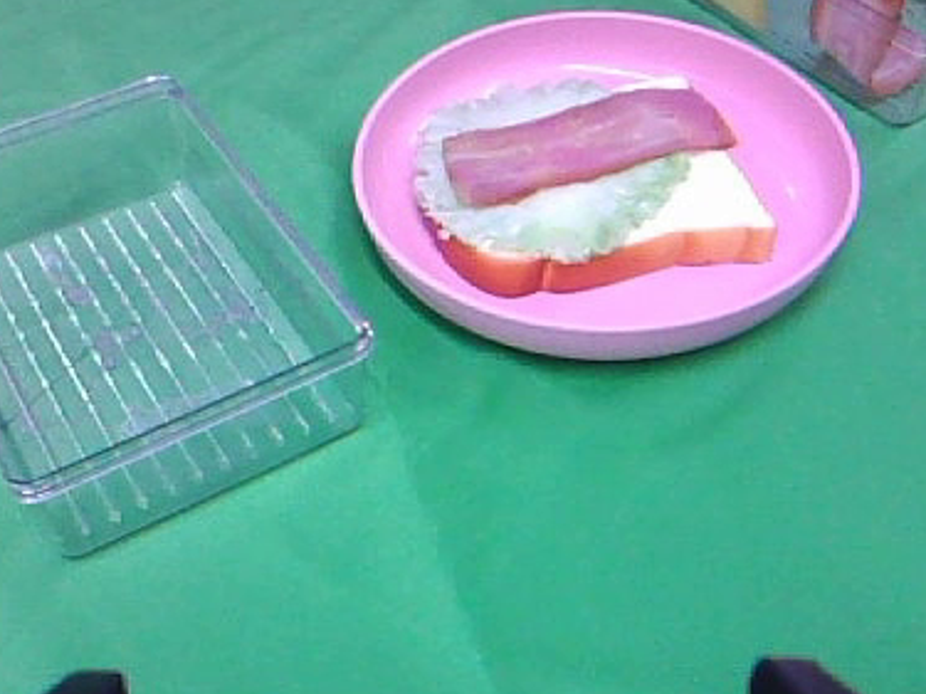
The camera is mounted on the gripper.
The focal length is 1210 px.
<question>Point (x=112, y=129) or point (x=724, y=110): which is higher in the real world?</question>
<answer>point (x=112, y=129)</answer>
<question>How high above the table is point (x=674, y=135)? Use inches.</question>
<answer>1.2</answer>
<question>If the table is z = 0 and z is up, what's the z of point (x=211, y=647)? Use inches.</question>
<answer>0.0</answer>
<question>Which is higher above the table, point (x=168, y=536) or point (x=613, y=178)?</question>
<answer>point (x=613, y=178)</answer>
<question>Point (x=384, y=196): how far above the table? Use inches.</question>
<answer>0.8</answer>
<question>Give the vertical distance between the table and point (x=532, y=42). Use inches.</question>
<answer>1.1</answer>
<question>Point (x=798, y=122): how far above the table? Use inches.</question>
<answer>0.9</answer>
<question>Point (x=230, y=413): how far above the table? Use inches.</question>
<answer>1.6</answer>
